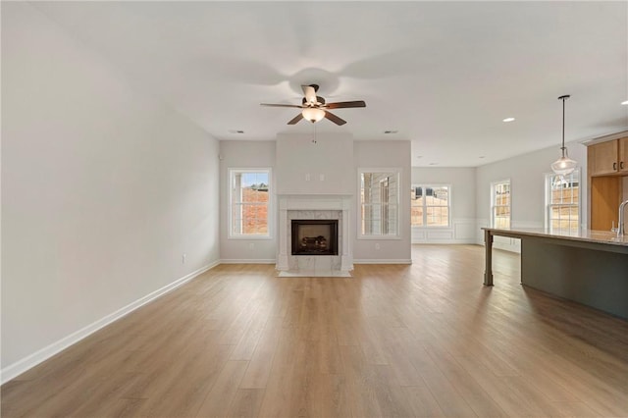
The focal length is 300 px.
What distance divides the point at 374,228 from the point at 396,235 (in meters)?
0.52

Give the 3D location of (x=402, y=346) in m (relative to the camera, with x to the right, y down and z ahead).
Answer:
(0.75, 1.16, 2.49)

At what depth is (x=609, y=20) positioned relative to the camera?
2334 millimetres

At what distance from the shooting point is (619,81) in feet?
11.3

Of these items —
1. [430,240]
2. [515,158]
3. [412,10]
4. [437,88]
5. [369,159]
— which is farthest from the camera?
[430,240]

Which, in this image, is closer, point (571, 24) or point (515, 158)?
point (571, 24)

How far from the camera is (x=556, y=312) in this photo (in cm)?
336

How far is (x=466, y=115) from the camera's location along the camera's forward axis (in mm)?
4684

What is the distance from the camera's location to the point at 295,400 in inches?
69.9

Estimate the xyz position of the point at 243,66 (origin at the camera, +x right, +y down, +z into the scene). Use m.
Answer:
(-0.73, -1.50, 3.09)

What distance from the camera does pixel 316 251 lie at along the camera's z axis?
6.10 meters

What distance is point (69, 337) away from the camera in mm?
2508

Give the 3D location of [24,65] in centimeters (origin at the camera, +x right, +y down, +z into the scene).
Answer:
(-209, -104, 213)

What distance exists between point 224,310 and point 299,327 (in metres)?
1.02

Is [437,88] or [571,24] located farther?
[437,88]

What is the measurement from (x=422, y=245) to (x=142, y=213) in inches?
335

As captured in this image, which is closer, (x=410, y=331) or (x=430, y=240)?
(x=410, y=331)

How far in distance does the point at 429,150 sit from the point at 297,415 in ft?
23.1

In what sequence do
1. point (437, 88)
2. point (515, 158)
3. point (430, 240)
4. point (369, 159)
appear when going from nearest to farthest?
point (437, 88) < point (369, 159) < point (515, 158) < point (430, 240)

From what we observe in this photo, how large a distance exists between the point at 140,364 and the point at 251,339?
0.86 meters

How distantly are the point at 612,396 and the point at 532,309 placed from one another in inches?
70.6

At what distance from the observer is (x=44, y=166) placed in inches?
89.9

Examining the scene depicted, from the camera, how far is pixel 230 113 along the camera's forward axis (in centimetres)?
459
